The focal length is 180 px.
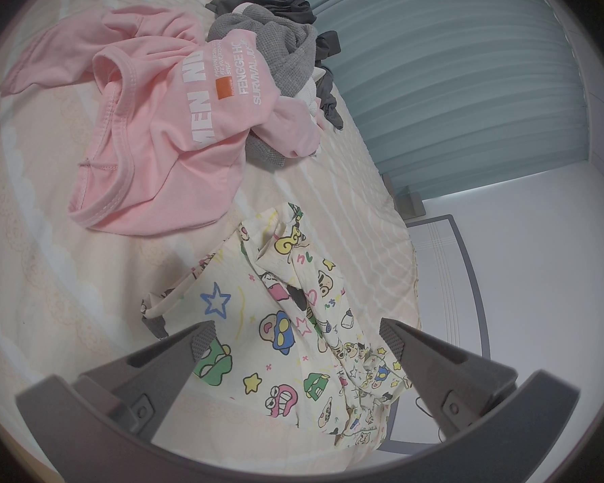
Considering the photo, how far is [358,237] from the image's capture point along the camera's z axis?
443 mm

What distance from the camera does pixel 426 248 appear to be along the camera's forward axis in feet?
3.505

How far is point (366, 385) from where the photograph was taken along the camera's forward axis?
293 millimetres

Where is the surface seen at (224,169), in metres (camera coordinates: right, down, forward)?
(-0.069, -0.065, 0.141)

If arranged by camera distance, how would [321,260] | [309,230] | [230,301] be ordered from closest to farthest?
[230,301], [321,260], [309,230]

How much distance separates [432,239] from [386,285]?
33.90 inches

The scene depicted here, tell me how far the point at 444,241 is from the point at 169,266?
4.639 ft

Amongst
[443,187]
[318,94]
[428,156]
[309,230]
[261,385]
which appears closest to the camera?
[261,385]

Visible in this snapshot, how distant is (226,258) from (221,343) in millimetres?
68

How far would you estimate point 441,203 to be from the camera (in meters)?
1.264

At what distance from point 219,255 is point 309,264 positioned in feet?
0.314

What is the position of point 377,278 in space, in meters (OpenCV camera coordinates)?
(0.227, 0.110, 0.500)

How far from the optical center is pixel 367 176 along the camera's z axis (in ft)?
2.423

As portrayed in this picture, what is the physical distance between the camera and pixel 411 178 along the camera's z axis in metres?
1.372

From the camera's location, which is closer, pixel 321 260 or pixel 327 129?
pixel 321 260

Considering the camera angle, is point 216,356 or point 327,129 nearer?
point 216,356

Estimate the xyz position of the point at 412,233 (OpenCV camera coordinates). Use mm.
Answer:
(850, -57, 1227)

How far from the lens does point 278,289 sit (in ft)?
0.552

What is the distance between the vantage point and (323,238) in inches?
11.61

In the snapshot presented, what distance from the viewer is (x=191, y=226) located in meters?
0.123

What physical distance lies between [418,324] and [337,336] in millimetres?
570

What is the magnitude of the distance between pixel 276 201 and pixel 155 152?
14.5cm

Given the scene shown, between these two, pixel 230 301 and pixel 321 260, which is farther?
pixel 321 260
